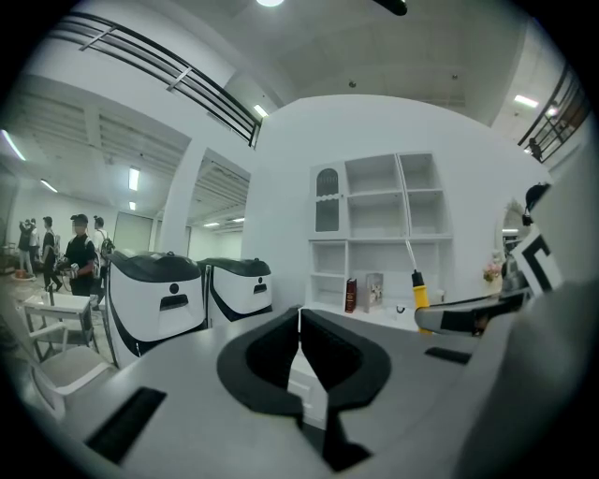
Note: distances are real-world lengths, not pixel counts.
need distance the spot at pixel <211, 336> to the spot at pixel <300, 242>
No need to be exact. 5 feet
need distance the spot at pixel <314, 240> to the screwdriver near <420, 290>
No need to be exact. 3 feet
need distance the spot at pixel <348, 333> to the spot at pixel <274, 136>
No need to be exact. 9 feet
At what distance from the camera does the spot at pixel <204, 169> appear? No need to be exact. 7 feet
